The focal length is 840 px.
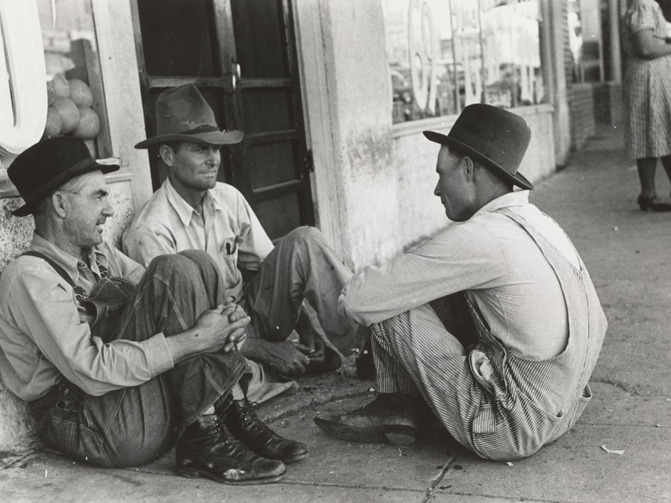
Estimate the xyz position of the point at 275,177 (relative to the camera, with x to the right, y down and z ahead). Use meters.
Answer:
(-0.38, -0.47, 5.40)

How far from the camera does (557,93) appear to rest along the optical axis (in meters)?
12.2

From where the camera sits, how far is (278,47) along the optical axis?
5.45 meters

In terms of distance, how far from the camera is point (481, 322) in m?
2.88

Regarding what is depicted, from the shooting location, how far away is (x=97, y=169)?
9.82ft

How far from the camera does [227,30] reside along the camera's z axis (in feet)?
16.0

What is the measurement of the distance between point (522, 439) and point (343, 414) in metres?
0.67

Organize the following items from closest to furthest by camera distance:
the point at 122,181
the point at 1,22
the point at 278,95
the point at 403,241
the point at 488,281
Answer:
the point at 488,281
the point at 1,22
the point at 122,181
the point at 278,95
the point at 403,241

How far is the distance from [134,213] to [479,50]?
6349 millimetres

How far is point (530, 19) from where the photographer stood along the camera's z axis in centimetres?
1149

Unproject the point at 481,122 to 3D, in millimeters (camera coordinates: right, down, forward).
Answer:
(504, -449, 2914)

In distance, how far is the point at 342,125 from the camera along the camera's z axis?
558 cm

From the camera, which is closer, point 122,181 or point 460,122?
point 460,122

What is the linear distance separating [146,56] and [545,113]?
8433mm

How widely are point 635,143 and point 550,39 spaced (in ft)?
16.0

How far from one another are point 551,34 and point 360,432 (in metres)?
10.3

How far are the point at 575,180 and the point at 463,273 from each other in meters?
8.77

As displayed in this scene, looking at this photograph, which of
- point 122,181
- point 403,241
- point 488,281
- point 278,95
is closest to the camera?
point 488,281

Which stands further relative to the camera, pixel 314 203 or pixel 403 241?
pixel 403 241

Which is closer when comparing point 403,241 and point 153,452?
point 153,452

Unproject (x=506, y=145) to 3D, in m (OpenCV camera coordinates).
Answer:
(0.59, -0.37, 2.91)

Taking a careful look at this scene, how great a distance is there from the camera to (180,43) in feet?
15.1

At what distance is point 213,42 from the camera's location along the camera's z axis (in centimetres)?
482
